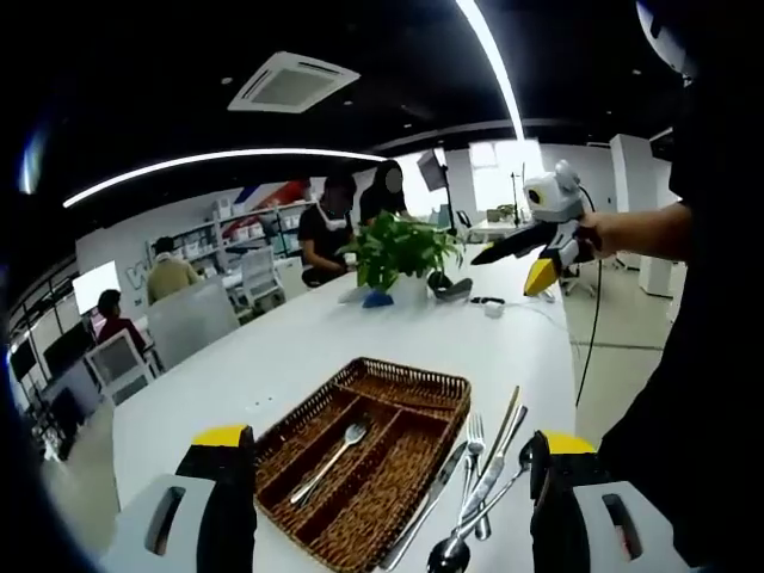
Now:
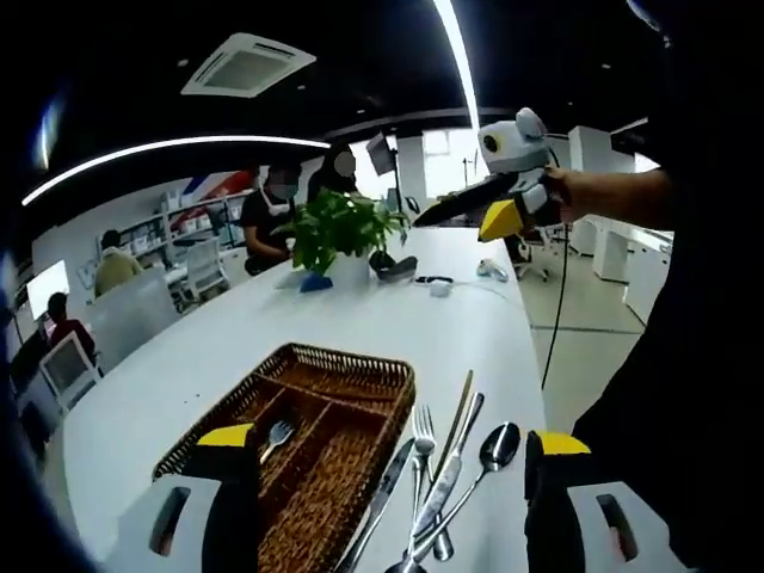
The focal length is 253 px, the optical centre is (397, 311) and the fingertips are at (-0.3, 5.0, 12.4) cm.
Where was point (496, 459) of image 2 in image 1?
[531, 460]
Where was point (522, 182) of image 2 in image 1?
[560, 235]
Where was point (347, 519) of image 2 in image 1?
[412, 502]
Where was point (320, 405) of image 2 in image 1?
[391, 411]
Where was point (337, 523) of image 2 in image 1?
[402, 505]
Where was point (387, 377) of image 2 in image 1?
[447, 390]
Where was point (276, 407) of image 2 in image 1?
[351, 412]
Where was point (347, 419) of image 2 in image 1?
[413, 423]
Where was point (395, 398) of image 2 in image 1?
[454, 407]
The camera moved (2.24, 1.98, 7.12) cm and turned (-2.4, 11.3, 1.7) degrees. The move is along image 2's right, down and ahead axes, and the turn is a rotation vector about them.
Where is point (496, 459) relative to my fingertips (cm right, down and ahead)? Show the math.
In image 1: (531, 460)
Lens distortion: too large to triangulate
Depth ≈ 23.3 cm
Right of the camera ≈ 11.1 cm
Down from the camera ≈ 16.6 cm
From the fingertips = (right, down, depth) - fingertips = (11.1, 16.6, 23.3) - (-0.3, 5.0, 12.4) = (11.4, 11.6, 10.9) cm
Between the fingers? no
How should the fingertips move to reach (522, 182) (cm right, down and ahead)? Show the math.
In image 1: (560, 235)
Lens distortion: too large to triangulate
Depth ≈ 20.9 cm
Right of the camera ≈ 12.6 cm
Down from the camera ≈ -13.1 cm
From the fingertips = (right, down, depth) - fingertips = (12.6, -13.1, 20.9) - (-0.3, 5.0, 12.4) = (12.9, -18.1, 8.5) cm
Between the fingers? no
